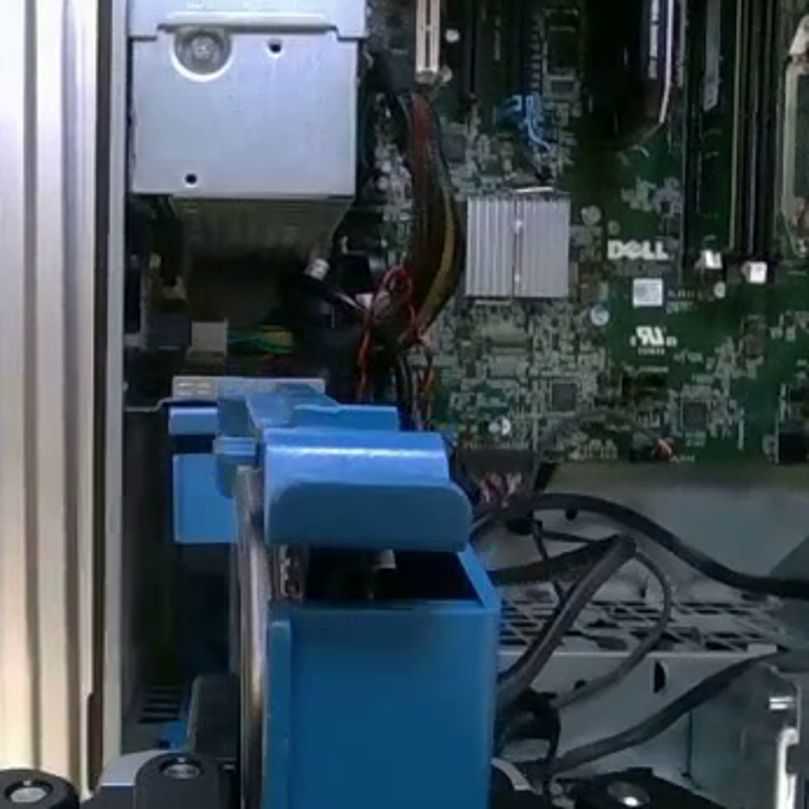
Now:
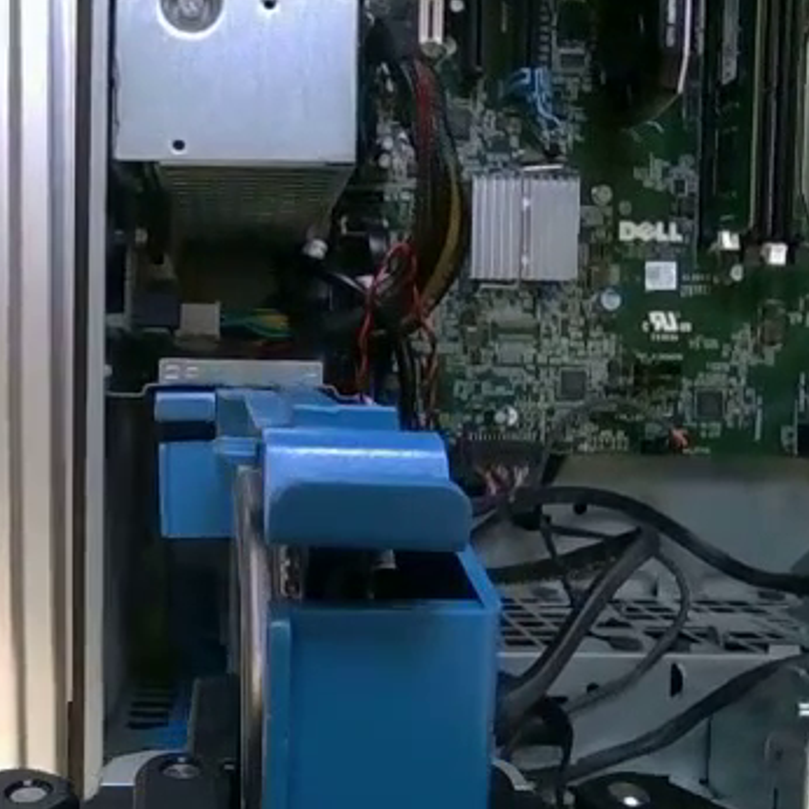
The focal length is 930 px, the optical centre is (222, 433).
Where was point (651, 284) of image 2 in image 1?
[638, 300]
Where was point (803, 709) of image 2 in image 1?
[773, 703]
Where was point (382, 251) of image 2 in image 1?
[380, 271]
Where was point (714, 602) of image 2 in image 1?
[699, 603]
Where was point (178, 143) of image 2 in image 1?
[191, 177]
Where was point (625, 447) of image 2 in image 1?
[613, 456]
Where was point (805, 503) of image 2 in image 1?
[786, 510]
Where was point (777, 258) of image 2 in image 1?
[757, 276]
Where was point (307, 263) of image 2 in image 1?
[309, 283]
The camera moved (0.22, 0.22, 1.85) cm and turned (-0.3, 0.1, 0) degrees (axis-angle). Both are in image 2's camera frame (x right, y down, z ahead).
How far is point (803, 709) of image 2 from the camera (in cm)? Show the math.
In image 1: (773, 703)
Lens distortion: too large to triangulate
Depth by eye ~ 25.2 cm
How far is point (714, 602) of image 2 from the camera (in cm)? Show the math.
In image 1: (699, 603)
Lens distortion: small
Without the rotation = (699, 603) rotated by (0.3, -0.1, 0) degrees = (697, 598)
Shift in x = 697 - 714 = -17 px
Pixels from centre = 697 - 222 = 475 px
Depth = (focal length * move right - pixels from centre * move ahead) / shift = (930 * 0.22 - 475 * 1.85) / (-17) = (204.6 - 878.75) / (-17) = -674.15 / (-17) = 39.7 cm
